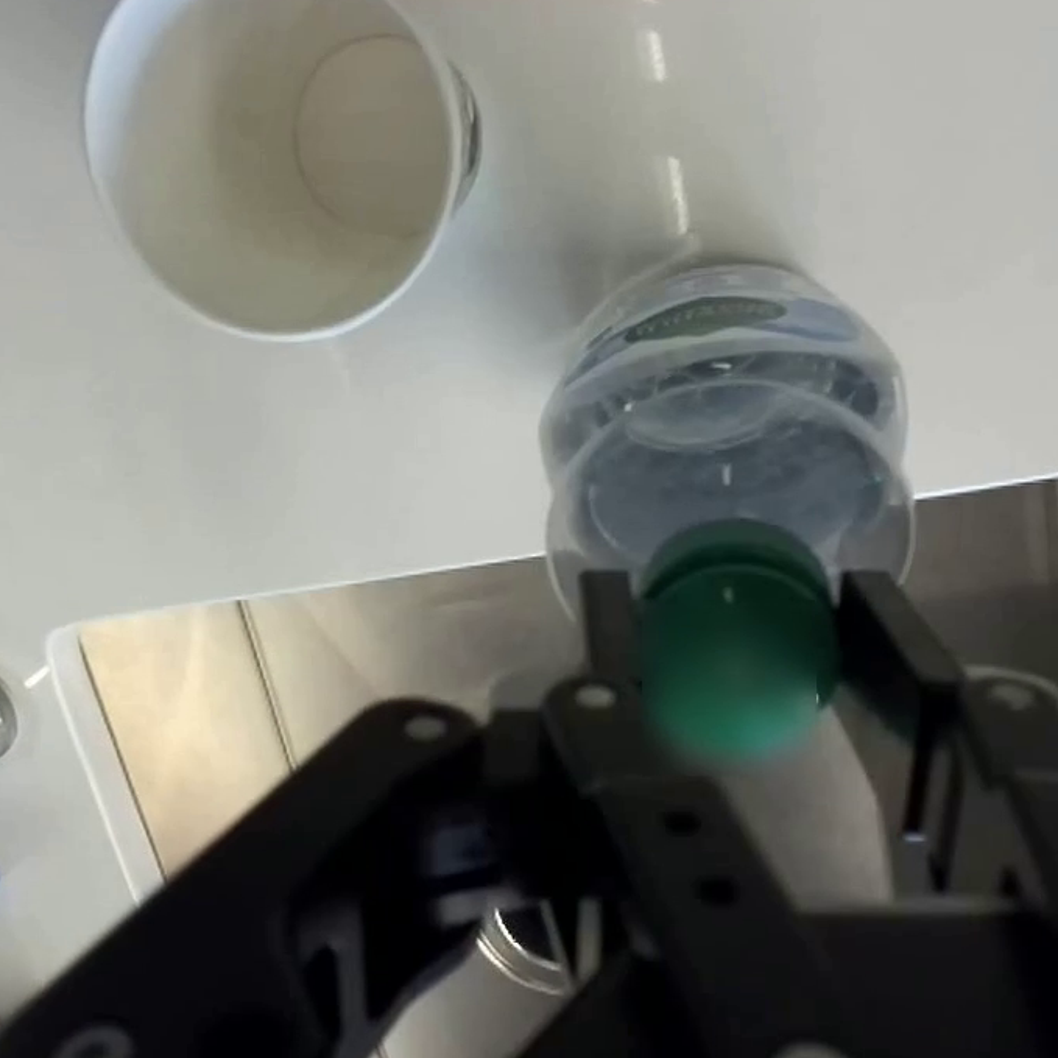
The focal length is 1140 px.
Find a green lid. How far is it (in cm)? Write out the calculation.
Pixel: (737, 647)
Endpoints: (730, 523), (745, 757)
Apparent span = √((745 - 730)² + (757 - 523)²) = 234 px
Real span ≈ 3.6 cm
Distance from the camera = focal length × real span / apparent span = 1140 × 3.6 / 234 = 17.5 cm
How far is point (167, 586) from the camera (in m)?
0.433
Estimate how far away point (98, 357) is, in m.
0.405
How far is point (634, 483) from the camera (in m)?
0.210
